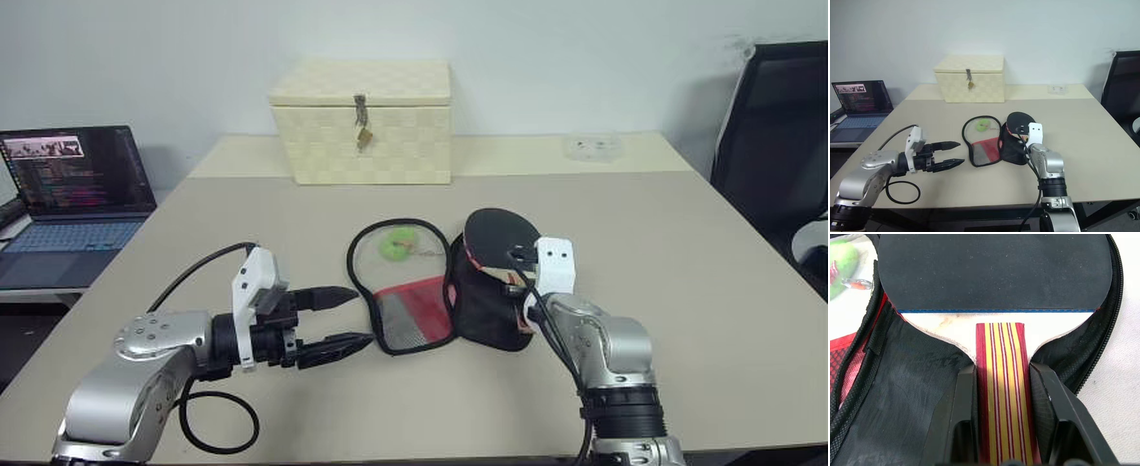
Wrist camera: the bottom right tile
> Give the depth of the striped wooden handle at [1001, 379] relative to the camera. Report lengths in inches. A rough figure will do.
around 3 inches
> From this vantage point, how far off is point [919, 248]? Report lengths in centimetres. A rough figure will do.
around 12 centimetres
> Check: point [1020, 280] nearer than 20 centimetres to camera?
yes
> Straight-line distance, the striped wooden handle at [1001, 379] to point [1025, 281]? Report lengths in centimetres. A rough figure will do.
around 6 centimetres
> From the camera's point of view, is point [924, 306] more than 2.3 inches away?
yes
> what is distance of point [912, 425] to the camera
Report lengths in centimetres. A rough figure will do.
around 11 centimetres
